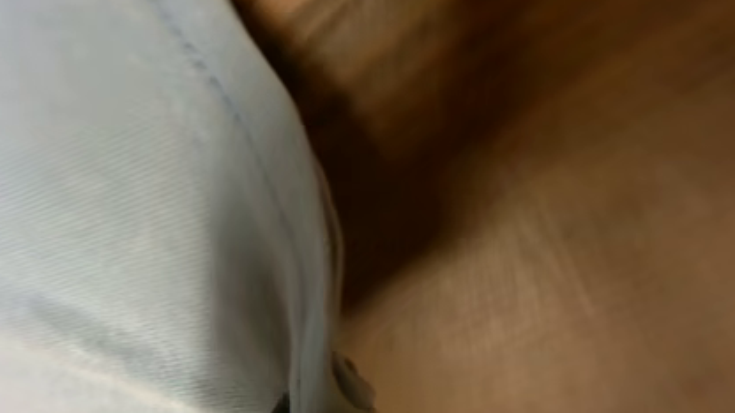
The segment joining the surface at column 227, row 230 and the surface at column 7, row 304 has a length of 0.06 m.
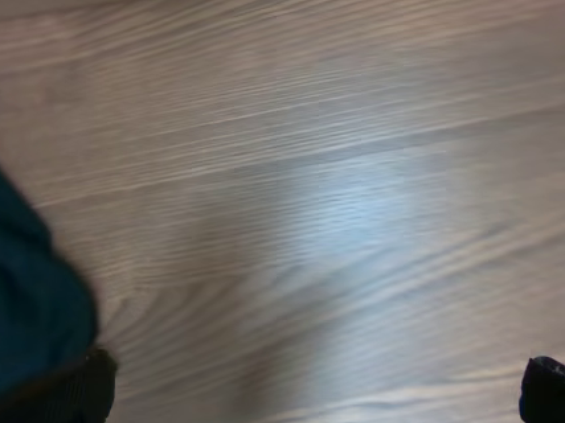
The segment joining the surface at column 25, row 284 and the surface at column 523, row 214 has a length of 0.42 m.
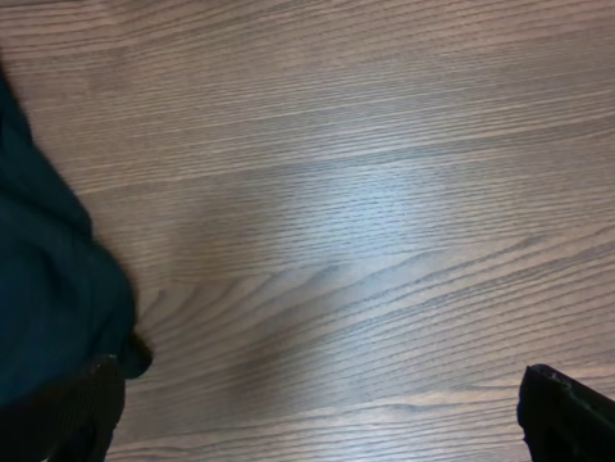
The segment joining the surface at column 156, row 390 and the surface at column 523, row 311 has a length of 0.32 m.
